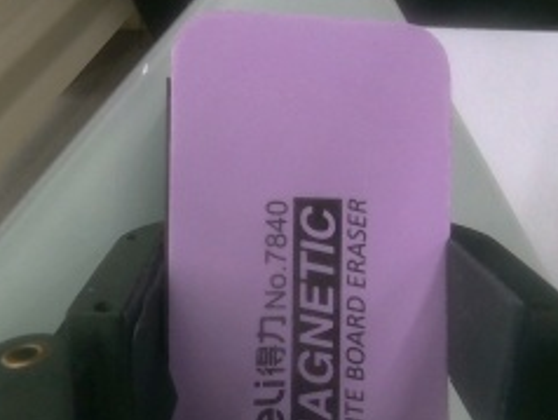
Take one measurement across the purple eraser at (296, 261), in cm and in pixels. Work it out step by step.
True size ≈ 4.8 cm
Edges: (169, 261), (441, 261)
Apparent size = 441 - 169 = 272 px
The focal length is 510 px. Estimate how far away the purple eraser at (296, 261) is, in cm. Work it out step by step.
Distance = focal length * true size / apparent size = 510 * 4.8 / 272 = 9.0 cm
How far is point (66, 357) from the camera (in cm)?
6.7
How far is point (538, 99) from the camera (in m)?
0.42
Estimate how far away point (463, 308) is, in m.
0.09
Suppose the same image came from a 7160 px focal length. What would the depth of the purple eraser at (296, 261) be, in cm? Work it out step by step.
Distance = focal length * true size / apparent size = 7160 * 4.8 / 272 = 126.4 cm
